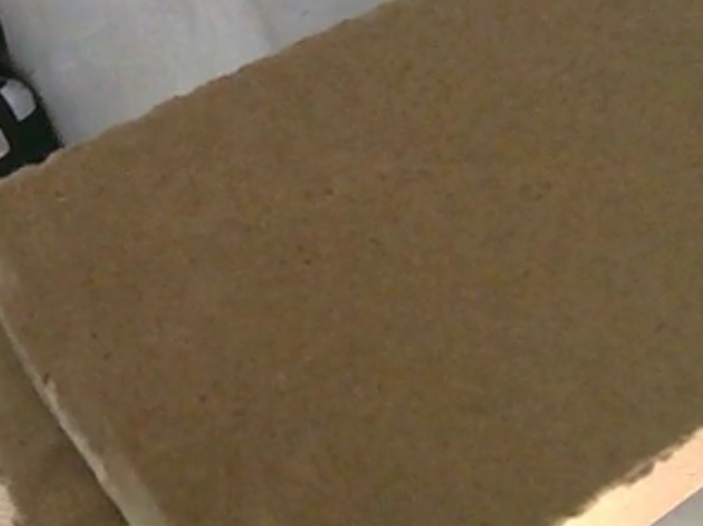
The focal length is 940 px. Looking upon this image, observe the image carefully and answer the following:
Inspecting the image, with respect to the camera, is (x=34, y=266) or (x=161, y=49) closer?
(x=34, y=266)

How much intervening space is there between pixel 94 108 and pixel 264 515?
12.99 inches

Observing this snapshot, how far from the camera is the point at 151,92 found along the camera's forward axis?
0.332 m

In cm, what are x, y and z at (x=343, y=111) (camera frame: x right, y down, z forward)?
(-0.1, -1.6, 10.1)

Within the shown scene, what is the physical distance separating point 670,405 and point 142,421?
0.044 meters

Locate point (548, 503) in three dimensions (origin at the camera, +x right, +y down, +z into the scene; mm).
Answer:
(15, 19, 75)

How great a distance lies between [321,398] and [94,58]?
0.986 ft

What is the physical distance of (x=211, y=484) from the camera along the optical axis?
7.3cm

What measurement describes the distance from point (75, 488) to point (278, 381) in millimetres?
19

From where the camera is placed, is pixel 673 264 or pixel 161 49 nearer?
pixel 673 264

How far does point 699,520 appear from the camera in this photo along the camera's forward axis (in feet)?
0.818

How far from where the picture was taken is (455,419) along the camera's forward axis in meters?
0.078

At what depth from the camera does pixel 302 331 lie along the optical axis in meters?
0.083

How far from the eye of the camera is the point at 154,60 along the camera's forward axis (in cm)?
31.9

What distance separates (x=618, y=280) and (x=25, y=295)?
5.4 centimetres

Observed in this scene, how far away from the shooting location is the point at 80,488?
0.249ft

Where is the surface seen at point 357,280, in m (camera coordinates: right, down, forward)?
(0.000, 0.002, 0.086)

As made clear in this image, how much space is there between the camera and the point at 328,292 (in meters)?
0.086

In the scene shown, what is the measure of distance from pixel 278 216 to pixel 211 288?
0.011 m

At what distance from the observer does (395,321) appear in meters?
0.084
